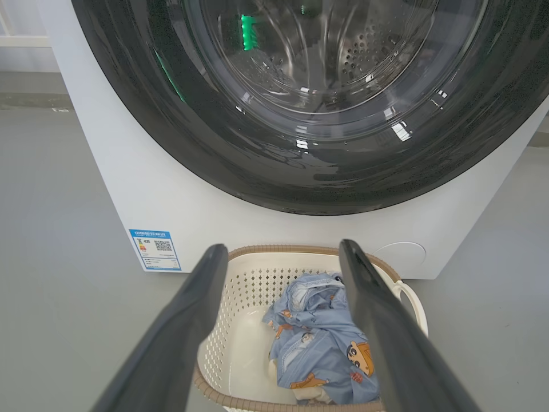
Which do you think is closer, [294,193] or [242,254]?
[294,193]

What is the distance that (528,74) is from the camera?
253 mm

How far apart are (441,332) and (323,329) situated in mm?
234

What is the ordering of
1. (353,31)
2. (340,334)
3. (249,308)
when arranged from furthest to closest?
(249,308) → (340,334) → (353,31)

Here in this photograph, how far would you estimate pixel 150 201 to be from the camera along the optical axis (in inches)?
16.51

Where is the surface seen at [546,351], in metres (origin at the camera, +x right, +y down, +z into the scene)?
(0.481, 0.258, 0.451)

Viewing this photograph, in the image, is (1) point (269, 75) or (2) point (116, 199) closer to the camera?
(1) point (269, 75)

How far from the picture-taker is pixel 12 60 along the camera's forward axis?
3.572ft

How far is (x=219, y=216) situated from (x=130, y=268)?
254 mm

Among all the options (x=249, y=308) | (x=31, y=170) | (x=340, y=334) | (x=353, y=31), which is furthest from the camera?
(x=31, y=170)

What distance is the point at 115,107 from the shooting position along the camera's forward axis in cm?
32.6

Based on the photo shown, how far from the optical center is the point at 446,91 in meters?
0.299

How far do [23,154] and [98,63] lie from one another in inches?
30.07

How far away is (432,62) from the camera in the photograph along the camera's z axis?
0.300m

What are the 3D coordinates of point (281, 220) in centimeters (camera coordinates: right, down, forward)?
(1.2, 2.4, 43.9)

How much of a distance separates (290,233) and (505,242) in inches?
22.76

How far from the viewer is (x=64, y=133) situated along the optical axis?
3.087 ft

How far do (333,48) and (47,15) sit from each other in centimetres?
29.3

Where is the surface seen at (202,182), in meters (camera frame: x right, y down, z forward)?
(-0.098, -0.032, 0.392)

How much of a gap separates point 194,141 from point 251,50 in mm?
123

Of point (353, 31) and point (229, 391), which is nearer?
point (353, 31)

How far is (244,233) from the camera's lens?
18.08 inches

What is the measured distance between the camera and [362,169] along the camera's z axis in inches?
13.75
